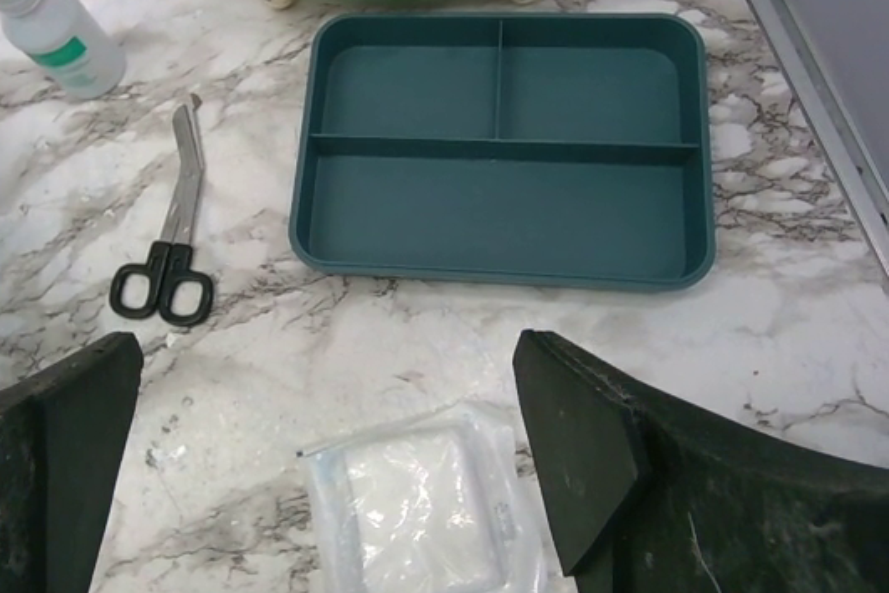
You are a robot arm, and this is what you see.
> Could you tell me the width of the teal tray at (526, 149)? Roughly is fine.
around 21 centimeters
